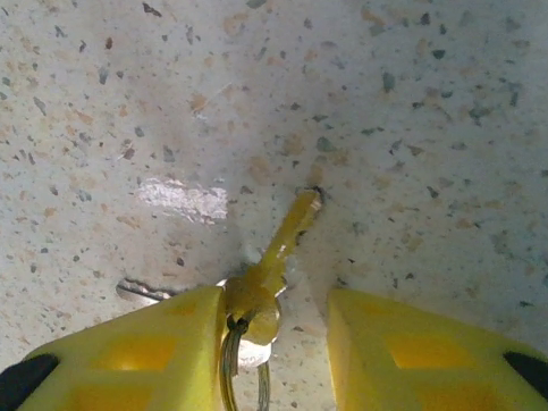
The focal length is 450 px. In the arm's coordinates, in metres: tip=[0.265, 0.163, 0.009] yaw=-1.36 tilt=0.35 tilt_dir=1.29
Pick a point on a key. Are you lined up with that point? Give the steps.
Key: at (284, 226)
Going straight down, the gripper lands at: (276, 308)
Gap right in the image ≈ 0.002 m
Gap up in the image ≈ 0.018 m
Image right, in the arm's axes = (cos(yaw), sin(yaw)) = (cos(-1.36), sin(-1.36)) = (0.209, -0.978)
Image up, in the arm's axes = (-sin(yaw), cos(yaw)) = (0.978, 0.209)
Move = gap right × image right + gap up × image up = 0.002 × (0.209, -0.978) + 0.018 × (0.978, 0.209) = (0.018, 0.002) m
New position = tip + move = (0.265, 0.163) + (0.018, 0.002) = (0.283, 0.165) m
Distance to move = √(0.018² + 0.002²) = 0.018 m
Lined up (within 0.02 m)? 0.018 < 0.02, so yes
